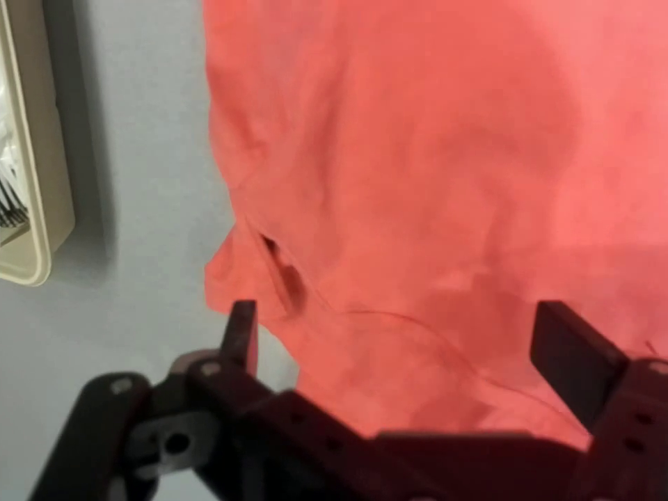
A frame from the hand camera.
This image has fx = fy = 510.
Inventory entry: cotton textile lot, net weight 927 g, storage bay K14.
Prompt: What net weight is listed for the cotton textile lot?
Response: The listed net weight is 927 g.

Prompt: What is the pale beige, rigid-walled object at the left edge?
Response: It is a plastic bin or tray.

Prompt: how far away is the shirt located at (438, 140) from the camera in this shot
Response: 22.4 centimetres

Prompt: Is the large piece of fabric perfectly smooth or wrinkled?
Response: Wrinkled

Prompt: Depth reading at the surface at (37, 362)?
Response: 44.0 centimetres

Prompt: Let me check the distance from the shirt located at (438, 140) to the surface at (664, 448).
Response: 15.8 centimetres

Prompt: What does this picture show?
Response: A coral-red cloth item lies on a grey surface beneath a black gripper, with part of a beige container at the left edge.

